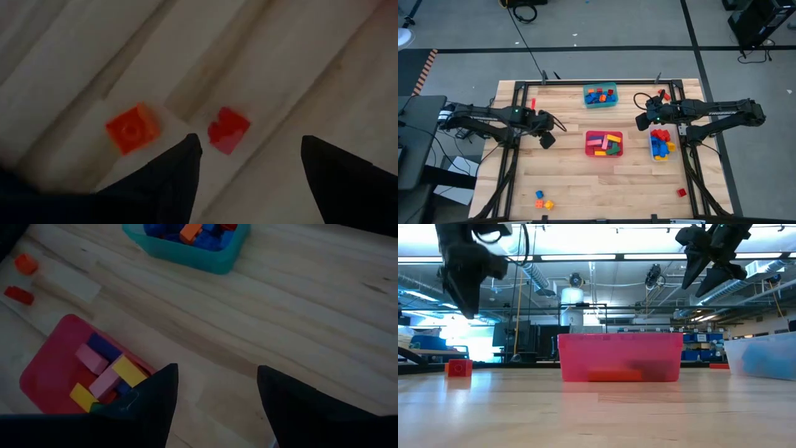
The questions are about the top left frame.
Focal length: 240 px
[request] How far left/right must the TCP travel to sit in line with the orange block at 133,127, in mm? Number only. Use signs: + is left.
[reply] +90
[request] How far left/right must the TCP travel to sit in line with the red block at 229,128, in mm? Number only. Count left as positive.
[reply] +13
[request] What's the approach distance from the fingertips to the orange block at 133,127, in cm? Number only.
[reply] 7.7
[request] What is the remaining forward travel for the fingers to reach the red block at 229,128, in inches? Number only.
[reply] 2.9
